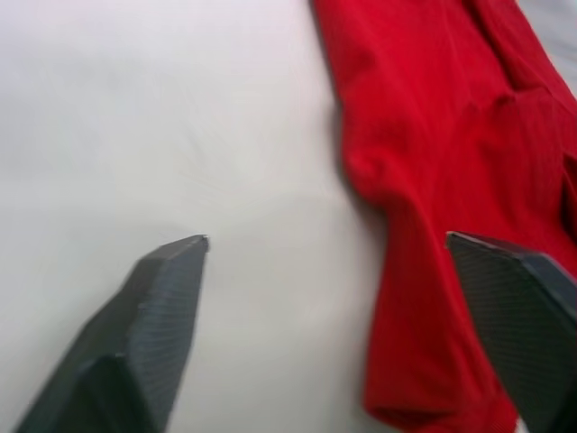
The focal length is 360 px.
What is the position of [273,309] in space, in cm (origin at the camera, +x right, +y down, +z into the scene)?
(-0.4, 2.8, 10.8)

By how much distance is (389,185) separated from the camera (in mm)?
122

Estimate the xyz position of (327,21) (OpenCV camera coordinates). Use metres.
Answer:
(0.020, -0.096, 0.172)

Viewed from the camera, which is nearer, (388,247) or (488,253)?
(488,253)

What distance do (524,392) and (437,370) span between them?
3.0 centimetres

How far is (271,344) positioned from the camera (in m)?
0.10

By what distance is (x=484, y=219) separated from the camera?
151 millimetres

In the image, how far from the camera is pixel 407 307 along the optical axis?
0.10m

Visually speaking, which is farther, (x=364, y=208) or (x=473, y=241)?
(x=364, y=208)

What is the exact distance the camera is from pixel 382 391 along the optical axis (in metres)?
0.10

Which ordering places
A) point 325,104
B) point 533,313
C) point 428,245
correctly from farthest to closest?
point 325,104, point 428,245, point 533,313

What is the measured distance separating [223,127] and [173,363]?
8.2 cm

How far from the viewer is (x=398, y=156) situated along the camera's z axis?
13.4cm

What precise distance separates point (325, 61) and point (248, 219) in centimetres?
9.4

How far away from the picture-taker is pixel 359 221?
138mm

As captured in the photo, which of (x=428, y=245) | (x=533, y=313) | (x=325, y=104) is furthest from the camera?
(x=325, y=104)

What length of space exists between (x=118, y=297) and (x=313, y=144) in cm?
10.0

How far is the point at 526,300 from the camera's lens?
0.07m

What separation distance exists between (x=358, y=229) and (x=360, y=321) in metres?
0.04

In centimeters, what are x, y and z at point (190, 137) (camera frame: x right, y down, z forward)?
(-3.2, -2.7, 12.0)

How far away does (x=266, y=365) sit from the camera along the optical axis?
0.332ft

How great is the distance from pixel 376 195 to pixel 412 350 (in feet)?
0.18

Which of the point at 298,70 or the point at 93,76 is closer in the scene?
the point at 93,76
